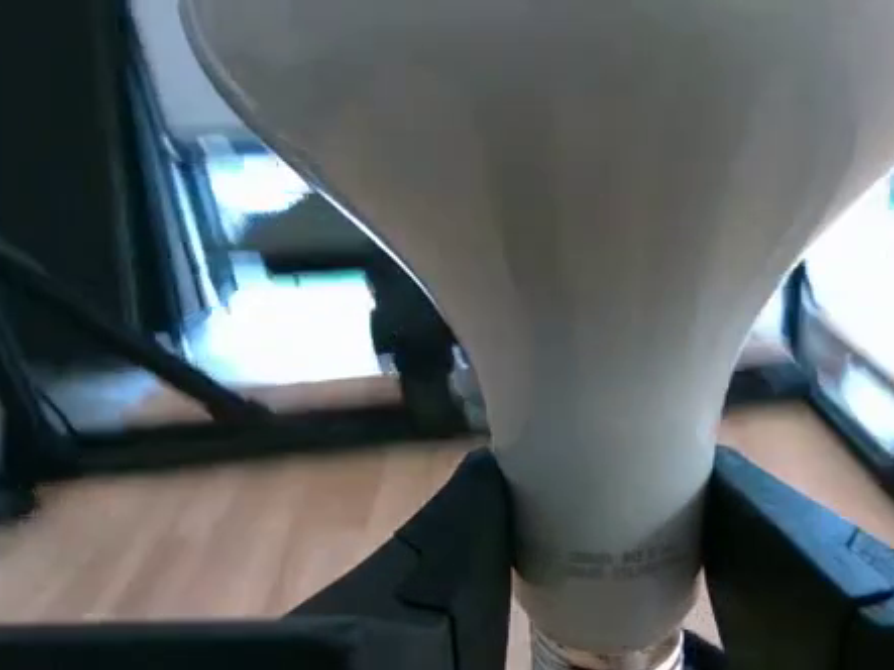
In the tool frame, the lightbulb is offset from the fingertips by 0.6 centimetres left, 5.3 centimetres up and 3.1 centimetres back.
